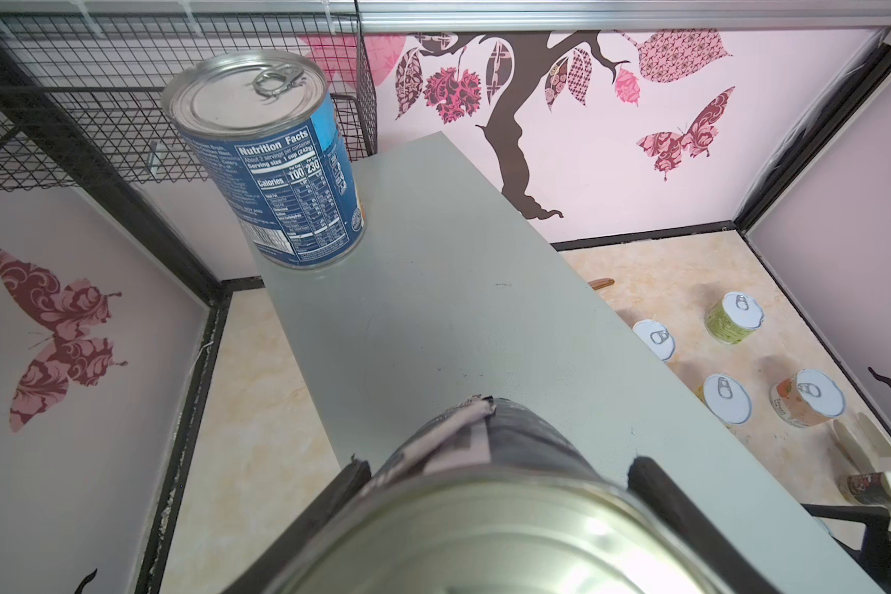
What width must the gripper clear to close on the tall dark can at x=248, y=105 in centimetres? Leave out the unit.
Answer:
8.0
Work out how far the tall dark can at x=248, y=105 is from the camera's viewpoint. Answer in centimetres. Leave out the unit.
Answer:
19.4
